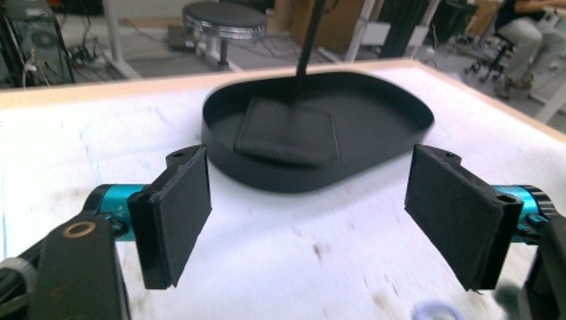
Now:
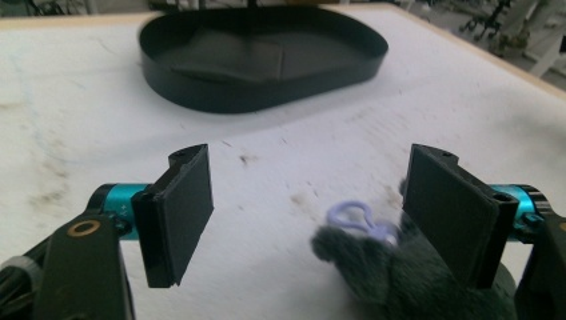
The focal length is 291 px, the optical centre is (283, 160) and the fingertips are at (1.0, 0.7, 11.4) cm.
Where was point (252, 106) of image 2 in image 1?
[313, 184]
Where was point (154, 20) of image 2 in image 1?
[215, 92]
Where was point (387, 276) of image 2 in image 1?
out of view
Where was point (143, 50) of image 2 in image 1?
[205, 125]
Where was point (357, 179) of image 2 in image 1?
[433, 272]
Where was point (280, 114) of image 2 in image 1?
[342, 193]
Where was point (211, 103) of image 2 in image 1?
[273, 183]
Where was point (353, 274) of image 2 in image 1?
out of view
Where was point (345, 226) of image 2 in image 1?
out of view
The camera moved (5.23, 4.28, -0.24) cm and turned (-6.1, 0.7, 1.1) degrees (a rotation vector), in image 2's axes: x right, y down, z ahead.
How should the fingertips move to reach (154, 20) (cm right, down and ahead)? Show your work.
Match in image 1: (215, 92)
Lens distortion: small
Without the rotation = (215, 92) rotated by (6.1, -0.7, -1.1) degrees = (207, 60)
Shift in x = 207 - 154 = 53 px
Pixels from centre = 207 - 283 = -76 px
Depth = (focal length * move right - pixels from centre * move ahead) / shift = (291 * 5.23 - (-76) * (-0.24)) / 53 = (1521.93 - 18.24) / 53 = 1503.69 / 53 = 28.4 cm
Right of the camera ≈ -12.7 cm
Down from the camera ≈ -13.7 cm
From the fingertips = (right, down, depth) - fingertips = (-12.7, -13.7, 28.4) - (1.0, 0.7, 11.4) = (-13.7, -14.4, 17.0) cm
Between the fingers? no
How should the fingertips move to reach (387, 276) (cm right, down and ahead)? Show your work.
Match in image 1: out of view, so can't triangulate
Estimated depth ≈ 14.7 cm
Right of the camera = (x - centre x) * depth / focal length = (387 - 283) * 14.7 / 291 = 5.3 cm
Down from the camera = (y - centre y) * depth / focal length = (276 - 160) * 14.7 / 291 = 5.9 cm
From the fingertips = (right, down, depth) - fingertips = (5.3, 5.9, 14.7) - (1.0, 0.7, 11.4) = (4.3, 5.2, 3.3) cm
Between the fingers? no
